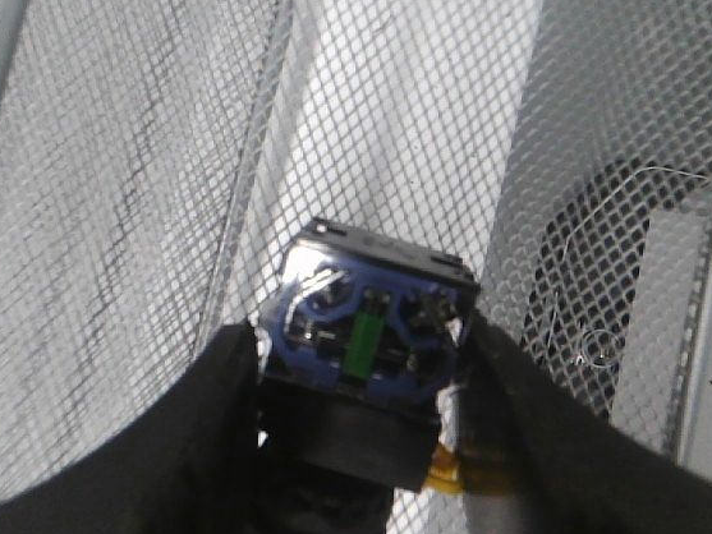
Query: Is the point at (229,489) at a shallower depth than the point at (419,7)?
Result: Yes.
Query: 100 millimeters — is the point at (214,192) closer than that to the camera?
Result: No.
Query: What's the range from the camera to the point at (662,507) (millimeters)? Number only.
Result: 67
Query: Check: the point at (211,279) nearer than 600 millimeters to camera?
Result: Yes.
